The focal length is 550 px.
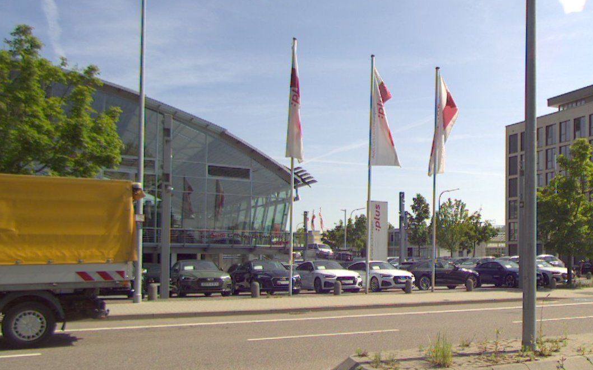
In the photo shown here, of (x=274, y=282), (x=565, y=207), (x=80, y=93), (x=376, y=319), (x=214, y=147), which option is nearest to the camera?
(x=376, y=319)

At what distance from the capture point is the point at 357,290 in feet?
61.0

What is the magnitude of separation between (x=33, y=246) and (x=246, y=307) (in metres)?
6.87

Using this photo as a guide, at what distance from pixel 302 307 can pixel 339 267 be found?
7.15m

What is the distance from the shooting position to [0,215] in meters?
8.83

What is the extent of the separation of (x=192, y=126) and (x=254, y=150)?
4211 millimetres

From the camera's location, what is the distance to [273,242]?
37.3m

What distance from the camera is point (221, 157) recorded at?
142 feet

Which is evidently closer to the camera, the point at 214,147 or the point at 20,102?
the point at 20,102

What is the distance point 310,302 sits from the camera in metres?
15.7

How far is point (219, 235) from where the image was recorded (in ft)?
118

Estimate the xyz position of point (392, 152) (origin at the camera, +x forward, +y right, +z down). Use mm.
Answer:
(21023, 3685, -1203)

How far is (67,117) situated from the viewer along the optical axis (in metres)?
15.4

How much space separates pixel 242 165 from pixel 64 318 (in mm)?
29696

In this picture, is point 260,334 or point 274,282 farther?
point 274,282

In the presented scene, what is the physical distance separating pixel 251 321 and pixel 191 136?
29.5m

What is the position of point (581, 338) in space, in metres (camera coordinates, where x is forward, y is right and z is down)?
(6.87, 3.85, 1.99)

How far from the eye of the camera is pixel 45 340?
30.3 feet

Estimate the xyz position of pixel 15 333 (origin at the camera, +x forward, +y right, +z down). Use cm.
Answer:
(1027, -483, 252)

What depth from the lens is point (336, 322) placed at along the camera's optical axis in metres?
11.2

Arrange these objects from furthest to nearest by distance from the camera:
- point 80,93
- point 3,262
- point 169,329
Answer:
point 80,93
point 169,329
point 3,262

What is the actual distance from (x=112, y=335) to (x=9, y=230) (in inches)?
85.5

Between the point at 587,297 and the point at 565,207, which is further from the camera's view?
the point at 565,207
